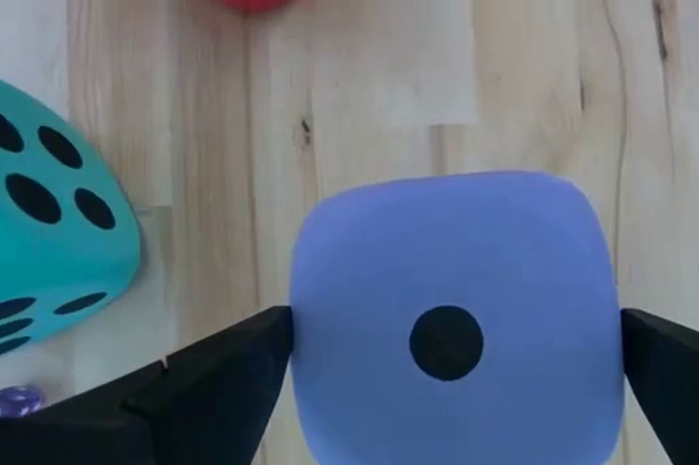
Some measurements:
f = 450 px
Give the vertical distance between the gripper's pointing direction and the cyan die at [54, 218] in the hand-mounted camera view. Answer in cm.
Answer: Up 1.6 cm
What's the depth to the cyan die at [54, 218]? Answer in cm.
Answer: 13.9 cm
Please say whether the cyan die at [54, 218] lies to the right of the robot's hand. Answer yes or no.
Answer: No
